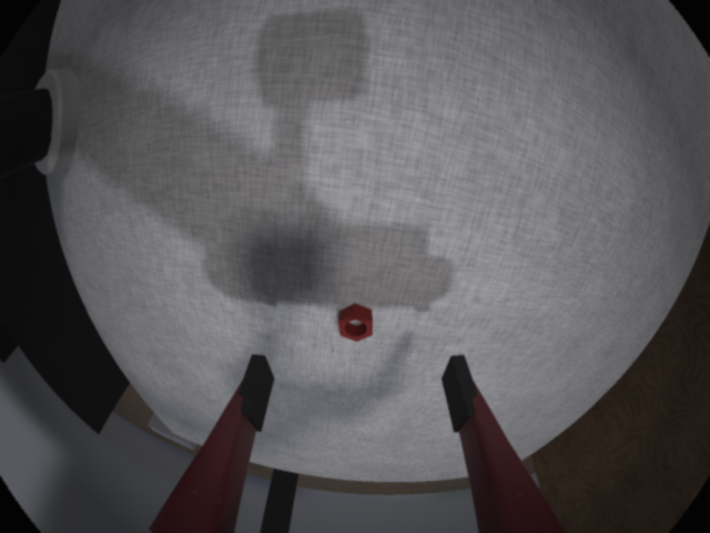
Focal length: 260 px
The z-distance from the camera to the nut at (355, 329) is 151 millimetres.
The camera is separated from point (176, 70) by 82 millimetres.
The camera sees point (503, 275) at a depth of 132 millimetres.
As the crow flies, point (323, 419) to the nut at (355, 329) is 140 millimetres.
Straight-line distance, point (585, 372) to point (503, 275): 212 millimetres.
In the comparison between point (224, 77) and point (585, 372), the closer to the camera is point (224, 77).
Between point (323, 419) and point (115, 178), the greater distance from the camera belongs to point (323, 419).
